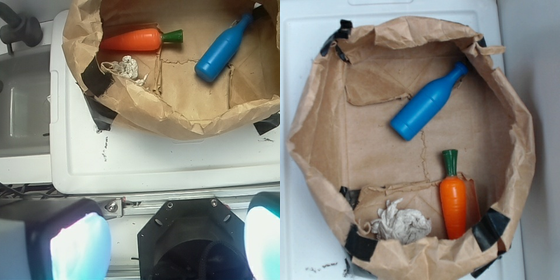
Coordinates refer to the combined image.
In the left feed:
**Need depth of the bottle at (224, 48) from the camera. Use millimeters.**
259 mm

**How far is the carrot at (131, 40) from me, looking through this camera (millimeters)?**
270 mm

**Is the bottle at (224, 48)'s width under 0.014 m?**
No

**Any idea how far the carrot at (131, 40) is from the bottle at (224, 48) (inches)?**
5.2 in

